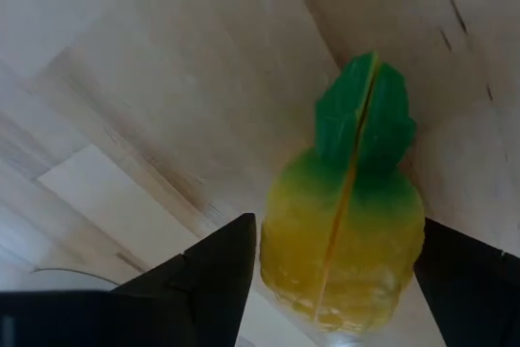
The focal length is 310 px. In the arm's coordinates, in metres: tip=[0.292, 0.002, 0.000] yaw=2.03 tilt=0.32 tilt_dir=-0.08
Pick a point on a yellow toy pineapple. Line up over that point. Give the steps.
Yellow toy pineapple: at (345, 240)
Spot straight below the gripper: (332, 230)
Offset right in the image ≈ 0.005 m
Offset up in the image ≈ 0.021 m (as if seen from straight overhead; perspective puts the point's pixel below the landing spot)
Image right, in the arm's axes = (cos(yaw), sin(yaw)) = (cos(2.03), sin(2.03)) = (-0.443, 0.896)
Image up, in the arm's axes = (-sin(yaw), cos(yaw)) = (-0.896, -0.443)
Move = offset right * image right + offset up * image up = 0.005 * (-0.443, 0.896) + 0.021 * (-0.896, -0.443) = (-0.021, -0.005) m
Target = tip + move = (0.292, 0.002) + (-0.021, -0.005) = (0.271, -0.003) m
Length of the move = sqrt((-0.021)^2 + (-0.005)^2) = 0.022 m
Lined up to begin with (within 0.02 m)? 0.022 >= 0.02, so no
